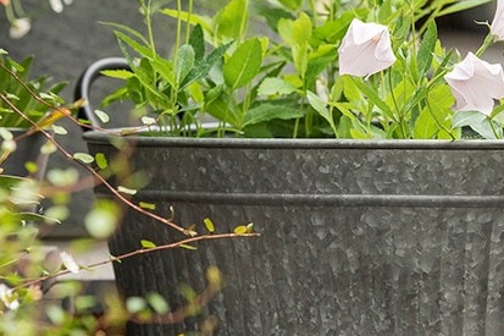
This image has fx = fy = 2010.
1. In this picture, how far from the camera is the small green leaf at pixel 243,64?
161 centimeters
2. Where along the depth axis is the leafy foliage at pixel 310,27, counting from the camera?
165 centimeters
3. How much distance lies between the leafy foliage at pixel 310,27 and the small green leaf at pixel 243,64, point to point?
7 centimeters
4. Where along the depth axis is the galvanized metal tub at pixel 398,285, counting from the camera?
157 centimeters
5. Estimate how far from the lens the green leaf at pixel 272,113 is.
165 centimeters
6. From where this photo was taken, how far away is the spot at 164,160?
160 centimeters
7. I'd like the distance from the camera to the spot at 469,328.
158 centimeters
